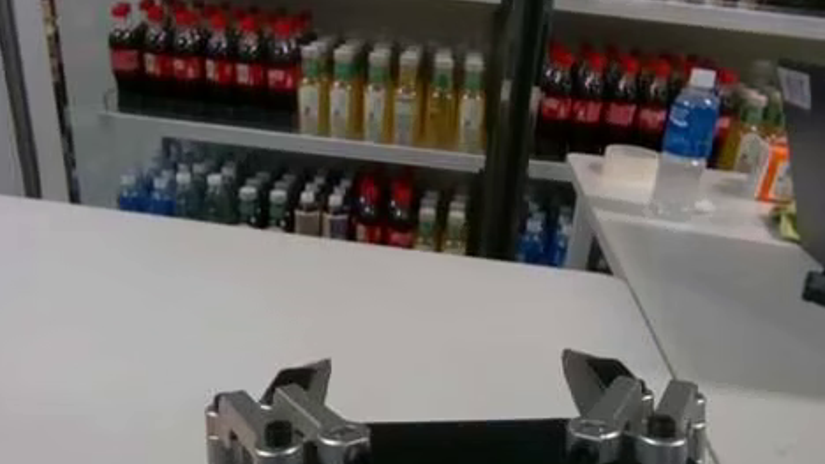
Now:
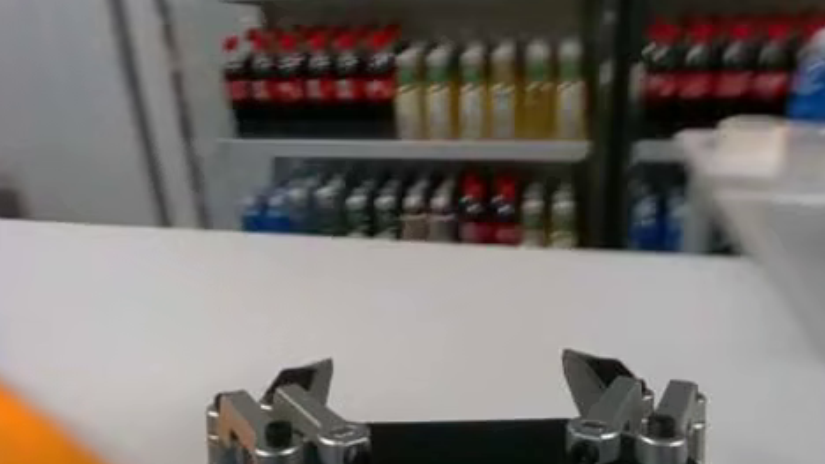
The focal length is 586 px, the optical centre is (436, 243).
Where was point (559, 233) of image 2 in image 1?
[451, 242]
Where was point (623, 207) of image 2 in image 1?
[514, 222]
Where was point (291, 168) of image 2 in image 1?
[180, 151]
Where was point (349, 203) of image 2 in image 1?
[242, 193]
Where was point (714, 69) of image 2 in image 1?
[606, 98]
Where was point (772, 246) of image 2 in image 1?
[643, 268]
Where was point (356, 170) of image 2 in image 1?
[250, 160]
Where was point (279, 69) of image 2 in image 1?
[175, 44]
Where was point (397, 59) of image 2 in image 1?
[303, 50]
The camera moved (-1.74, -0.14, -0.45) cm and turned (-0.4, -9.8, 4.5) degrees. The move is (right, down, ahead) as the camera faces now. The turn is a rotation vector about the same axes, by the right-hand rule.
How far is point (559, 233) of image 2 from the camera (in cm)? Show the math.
Match in image 1: (451, 242)
Lens distortion: small
Without the rotation = (451, 242) rotated by (0.4, 9.8, -4.5) degrees = (552, 233)
Parallax in x = 552 − 559 = -7 px, too small to triangulate
Depth ≈ 137.3 cm
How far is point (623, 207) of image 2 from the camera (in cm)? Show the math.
Match in image 1: (514, 222)
Lens distortion: small
Without the rotation = (514, 222) rotated by (0.4, 9.8, -4.5) degrees = (617, 207)
Parallax in x = 617 − 623 = -6 px, too small to triangulate
Depth ≈ 123.0 cm
